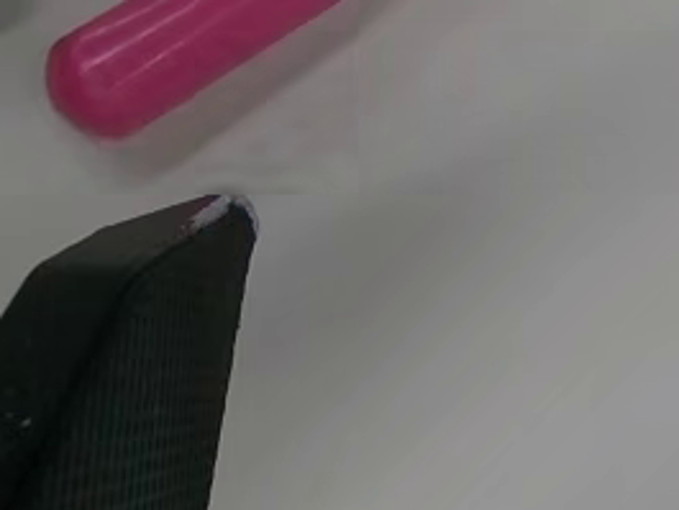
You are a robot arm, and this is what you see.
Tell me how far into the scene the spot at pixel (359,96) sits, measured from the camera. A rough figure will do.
around 8 inches
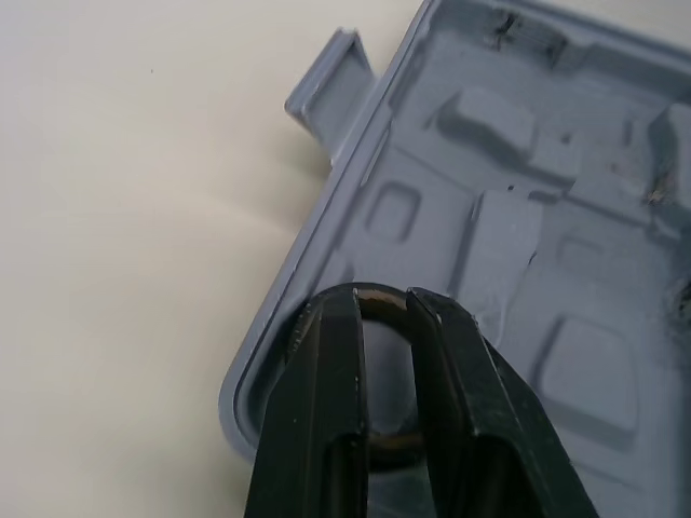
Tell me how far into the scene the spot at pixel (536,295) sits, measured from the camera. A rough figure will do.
around 5 inches
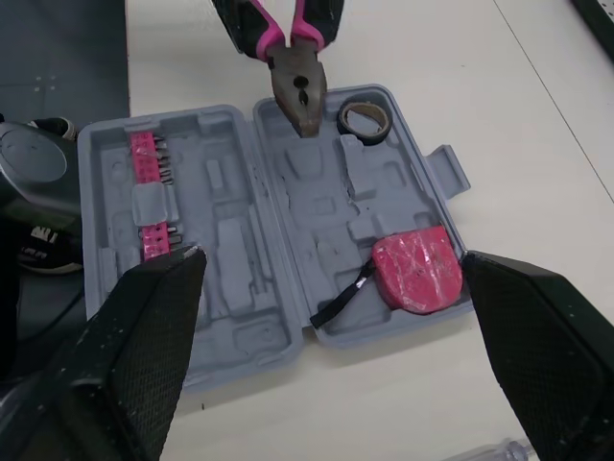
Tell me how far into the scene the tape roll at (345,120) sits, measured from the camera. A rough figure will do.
around 12 inches
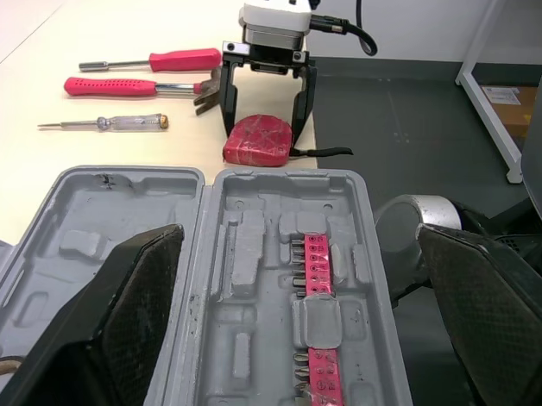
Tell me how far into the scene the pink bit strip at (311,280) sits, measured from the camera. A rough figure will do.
around 8 inches
